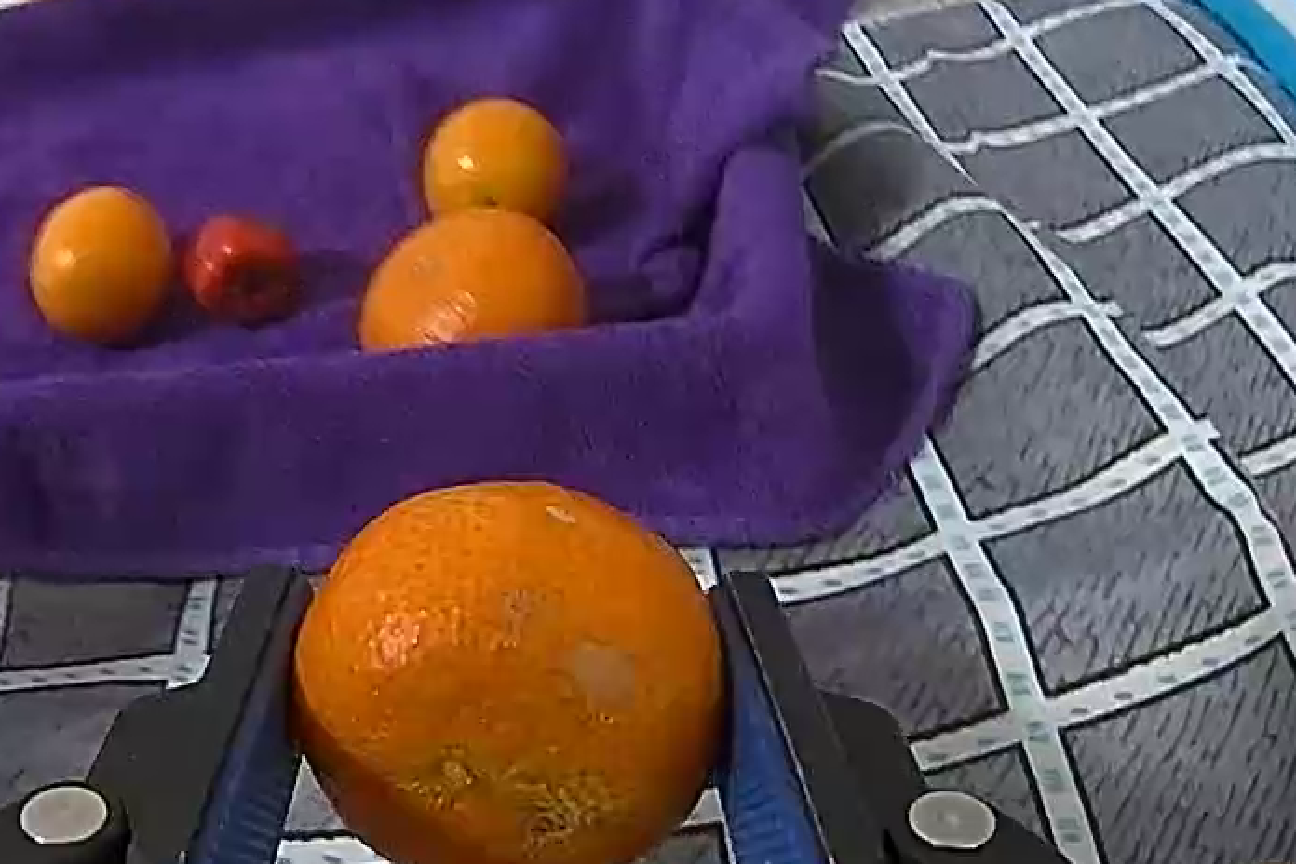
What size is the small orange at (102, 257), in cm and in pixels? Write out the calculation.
True span ≈ 3.4 cm
Edges: (76, 338), (125, 189)
Span in pixels = √((125 − 76)² + (338 − 189)²) = 157 px
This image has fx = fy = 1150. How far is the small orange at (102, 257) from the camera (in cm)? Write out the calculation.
Distance from the camera = focal length × true span ÷ span in pixels = 1150 × 3.4 ÷ 157 = 24.9 cm
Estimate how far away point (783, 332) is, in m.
0.170
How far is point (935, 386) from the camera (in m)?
0.195
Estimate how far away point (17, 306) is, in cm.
26.4
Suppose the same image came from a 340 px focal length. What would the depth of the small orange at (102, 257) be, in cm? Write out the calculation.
Distance from the camera = focal length × true span ÷ span in pixels = 340 × 3.4 ÷ 157 = 7.4 cm
